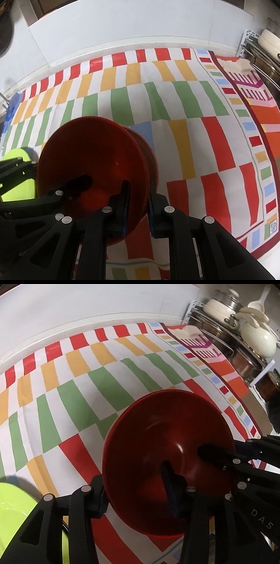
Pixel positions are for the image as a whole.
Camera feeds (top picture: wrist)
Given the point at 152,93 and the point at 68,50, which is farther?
the point at 68,50

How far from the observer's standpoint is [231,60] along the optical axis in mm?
342

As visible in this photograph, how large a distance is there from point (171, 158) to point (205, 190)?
0.08 meters

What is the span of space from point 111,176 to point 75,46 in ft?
1.42

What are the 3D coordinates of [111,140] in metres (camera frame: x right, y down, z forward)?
(-0.029, 0.000, 0.132)

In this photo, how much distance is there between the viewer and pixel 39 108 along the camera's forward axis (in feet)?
1.00

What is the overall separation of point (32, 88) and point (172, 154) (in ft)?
1.74

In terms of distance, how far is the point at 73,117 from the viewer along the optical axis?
0.874ft

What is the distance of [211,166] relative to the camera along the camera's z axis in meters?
0.19

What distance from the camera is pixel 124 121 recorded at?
246 mm

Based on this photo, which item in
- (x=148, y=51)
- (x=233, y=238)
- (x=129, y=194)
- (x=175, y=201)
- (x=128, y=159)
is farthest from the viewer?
(x=148, y=51)

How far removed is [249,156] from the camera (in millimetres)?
192

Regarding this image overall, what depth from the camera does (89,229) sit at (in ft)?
0.18

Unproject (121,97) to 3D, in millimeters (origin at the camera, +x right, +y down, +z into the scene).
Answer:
(-40, -91, 276)

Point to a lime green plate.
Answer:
(20, 189)

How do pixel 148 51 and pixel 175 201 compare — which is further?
pixel 148 51

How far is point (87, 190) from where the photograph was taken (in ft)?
0.47

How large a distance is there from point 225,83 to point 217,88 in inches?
1.79
